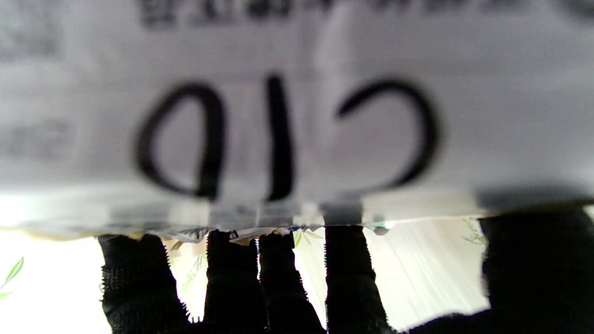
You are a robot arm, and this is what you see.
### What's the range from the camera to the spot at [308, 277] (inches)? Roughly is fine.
Approx. 20 in

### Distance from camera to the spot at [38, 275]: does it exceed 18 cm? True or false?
True

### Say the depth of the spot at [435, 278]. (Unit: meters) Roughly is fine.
Approx. 0.56 m

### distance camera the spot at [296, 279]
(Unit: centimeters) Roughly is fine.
Approx. 12 cm

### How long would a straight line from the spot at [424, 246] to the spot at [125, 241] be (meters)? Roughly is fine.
Approx. 0.66 m

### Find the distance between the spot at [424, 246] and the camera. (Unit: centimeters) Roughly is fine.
Approx. 60 cm

